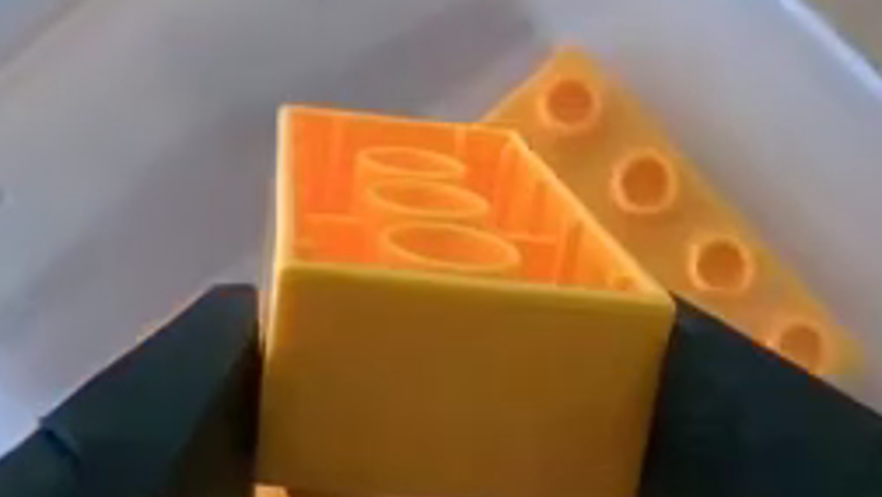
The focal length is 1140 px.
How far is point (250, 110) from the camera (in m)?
0.201
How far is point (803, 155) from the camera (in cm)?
17.8
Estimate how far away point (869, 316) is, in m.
0.183
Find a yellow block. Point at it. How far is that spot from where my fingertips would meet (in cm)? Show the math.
Where the fingertips would meet: pixel (444, 346), depth ≈ 11.0 cm
Yellow block: pixel (463, 320), depth ≈ 9.0 cm
Ahead = object depth − fingertip depth = 9.0 − 11.0 = -2.0 cm
Right of the fingertips ≈ 0.0 cm
Down from the fingertips ≈ -0.5 cm
Distance = √(ahead² + right² + down²) = √((-2.0)² + 0.0² + (-0.5)²) = 2.1 cm
